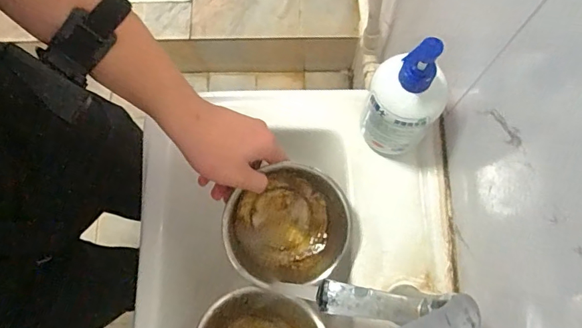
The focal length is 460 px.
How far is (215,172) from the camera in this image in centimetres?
42.6

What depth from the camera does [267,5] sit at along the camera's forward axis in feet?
4.092

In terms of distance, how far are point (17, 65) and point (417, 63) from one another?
33.0cm

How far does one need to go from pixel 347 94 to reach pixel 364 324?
0.876 ft

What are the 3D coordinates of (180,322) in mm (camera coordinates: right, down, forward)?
(-131, 188, 547)

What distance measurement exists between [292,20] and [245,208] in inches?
33.17

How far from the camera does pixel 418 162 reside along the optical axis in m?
0.543

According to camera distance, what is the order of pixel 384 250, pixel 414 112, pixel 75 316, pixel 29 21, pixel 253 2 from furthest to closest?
1. pixel 253 2
2. pixel 75 316
3. pixel 384 250
4. pixel 414 112
5. pixel 29 21

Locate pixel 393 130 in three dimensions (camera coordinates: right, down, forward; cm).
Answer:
(10.3, -3.4, 46.7)

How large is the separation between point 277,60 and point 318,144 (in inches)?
29.69

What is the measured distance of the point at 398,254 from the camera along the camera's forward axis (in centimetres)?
51.9

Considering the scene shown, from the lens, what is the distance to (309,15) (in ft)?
4.161

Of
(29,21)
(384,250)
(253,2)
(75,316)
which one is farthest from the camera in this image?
(253,2)

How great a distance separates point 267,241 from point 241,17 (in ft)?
2.815

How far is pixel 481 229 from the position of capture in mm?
541

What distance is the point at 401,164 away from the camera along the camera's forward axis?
54.3cm

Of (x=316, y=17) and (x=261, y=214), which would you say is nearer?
(x=261, y=214)

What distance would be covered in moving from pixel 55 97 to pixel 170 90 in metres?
0.092

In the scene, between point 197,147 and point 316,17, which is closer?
point 197,147

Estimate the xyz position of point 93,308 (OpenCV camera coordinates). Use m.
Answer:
(-0.371, 0.271, 0.866)

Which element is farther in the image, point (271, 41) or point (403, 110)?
point (271, 41)

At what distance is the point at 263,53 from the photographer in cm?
126.3

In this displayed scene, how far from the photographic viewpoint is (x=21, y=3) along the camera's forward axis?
0.343 meters
